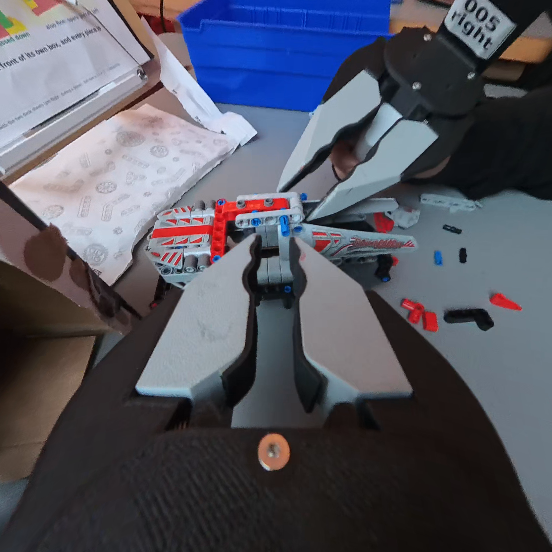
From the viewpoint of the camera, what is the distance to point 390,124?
18.7cm

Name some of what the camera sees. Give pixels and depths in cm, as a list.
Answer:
- red wedge [505, 302]: 21.9 cm
- tilted instruction board [34, 43]: 22.3 cm
- black bent beam [469, 318]: 20.9 cm
- blue pin [437, 257]: 24.4 cm

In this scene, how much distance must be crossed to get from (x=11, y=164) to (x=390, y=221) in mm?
321

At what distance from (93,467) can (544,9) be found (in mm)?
250

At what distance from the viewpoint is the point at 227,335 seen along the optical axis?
79 mm

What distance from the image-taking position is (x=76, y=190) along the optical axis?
0.264 metres

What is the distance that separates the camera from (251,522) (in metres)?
0.044

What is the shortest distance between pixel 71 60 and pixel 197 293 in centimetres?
30.6

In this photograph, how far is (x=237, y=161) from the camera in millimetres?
328

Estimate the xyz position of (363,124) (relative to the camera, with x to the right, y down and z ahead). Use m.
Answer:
(0.058, -0.101, 0.174)

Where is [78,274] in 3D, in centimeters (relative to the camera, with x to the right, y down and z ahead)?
(-8.9, -0.1, 12.3)

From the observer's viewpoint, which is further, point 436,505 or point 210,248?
point 210,248

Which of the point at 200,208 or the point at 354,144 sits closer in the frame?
the point at 200,208

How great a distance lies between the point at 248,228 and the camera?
0.154 metres

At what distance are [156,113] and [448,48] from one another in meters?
0.332

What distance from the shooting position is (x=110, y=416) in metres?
0.061

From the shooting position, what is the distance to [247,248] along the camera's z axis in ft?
0.384
